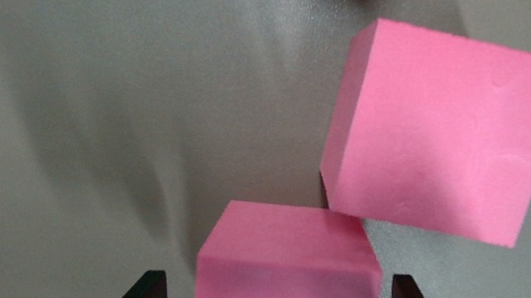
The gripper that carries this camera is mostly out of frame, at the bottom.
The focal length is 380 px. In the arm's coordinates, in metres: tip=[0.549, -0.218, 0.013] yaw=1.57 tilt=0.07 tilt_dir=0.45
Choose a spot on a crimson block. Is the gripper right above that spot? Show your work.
Crimson block: pixel (281, 293)
Spot straight below the gripper: (280, 293)
Gap right in the image ≈ 0.003 m
Gap up in the image ≈ 0.021 m
Image right, in the arm's axes = (cos(yaw), sin(yaw)) = (cos(1.57), sin(1.57)) = (0.001, 1.000)
Image up, in the arm's axes = (-sin(yaw), cos(yaw)) = (-1.000, 0.001)
Move = gap right × image right + gap up × image up = 0.003 × (0.001, 1.000) + 0.021 × (-1.000, 0.001) = (-0.021, 0.003) m
Target = tip + move = (0.549, -0.218) + (-0.021, 0.003) = (0.528, -0.215) m
Distance to move = √((-0.021)² + 0.003²) = 0.021 m
Lined up (within 0.02 m)? 0.021 ≥ 0.02, so no
